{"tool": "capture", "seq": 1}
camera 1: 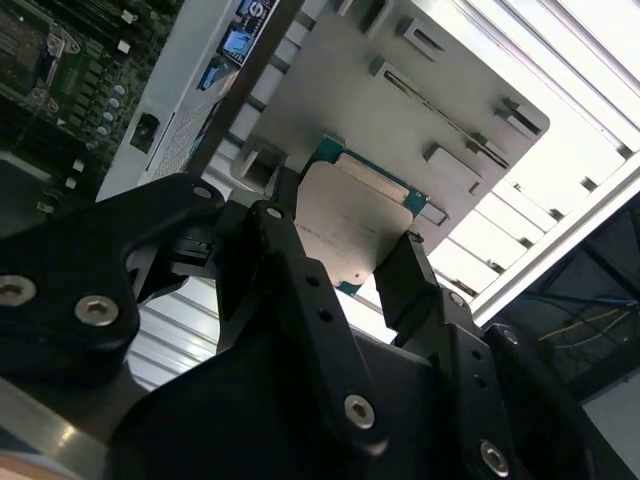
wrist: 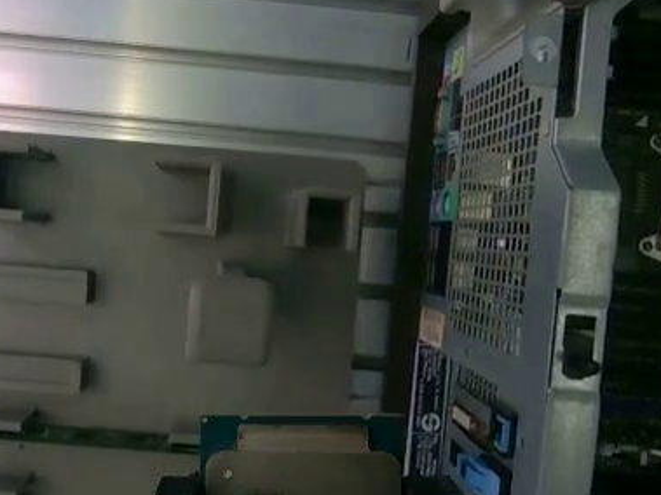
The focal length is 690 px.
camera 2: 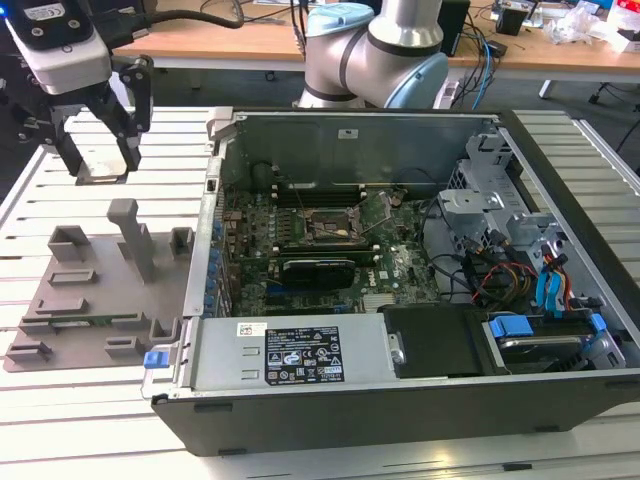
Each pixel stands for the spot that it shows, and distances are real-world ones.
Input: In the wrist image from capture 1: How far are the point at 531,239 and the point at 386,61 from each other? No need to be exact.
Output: 174 mm
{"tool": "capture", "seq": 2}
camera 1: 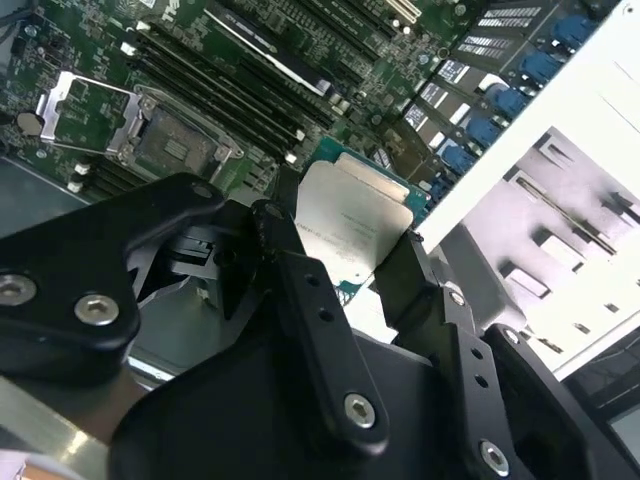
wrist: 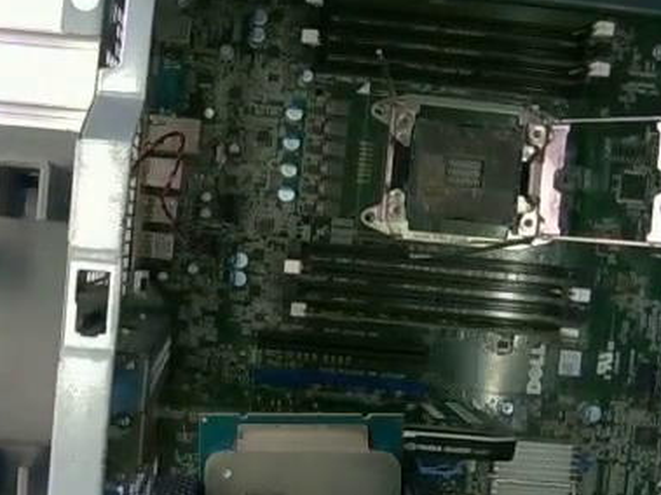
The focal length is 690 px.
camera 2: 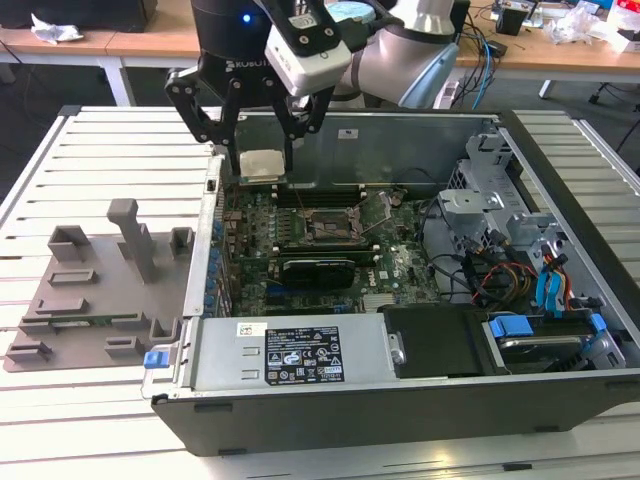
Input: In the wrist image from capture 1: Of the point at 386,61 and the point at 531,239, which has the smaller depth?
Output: the point at 531,239
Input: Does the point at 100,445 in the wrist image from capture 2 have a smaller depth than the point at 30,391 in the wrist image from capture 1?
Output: yes
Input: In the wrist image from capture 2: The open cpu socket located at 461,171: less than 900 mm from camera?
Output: yes
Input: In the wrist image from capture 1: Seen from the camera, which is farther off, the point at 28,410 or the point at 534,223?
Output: the point at 28,410
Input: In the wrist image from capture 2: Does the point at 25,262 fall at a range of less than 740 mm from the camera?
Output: yes
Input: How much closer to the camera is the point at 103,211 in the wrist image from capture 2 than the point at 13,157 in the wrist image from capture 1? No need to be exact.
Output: 147 mm
